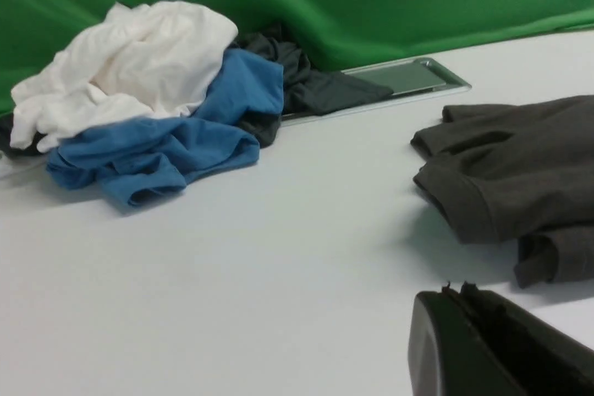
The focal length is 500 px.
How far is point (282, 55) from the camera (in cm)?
58.7
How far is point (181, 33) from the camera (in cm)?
51.7
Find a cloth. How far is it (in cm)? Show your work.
Pixel: (144, 154)
Endpoints: (100, 184), (282, 83)
Apparent size = sqrt((282 - 100)^2 + (184 - 83)^2) = 208 px
Actual size: about 20.9 cm
Distance from the camera = focal length * actual size / apparent size = 500 * 20.9 / 208 = 50.2 cm
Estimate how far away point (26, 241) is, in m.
0.421
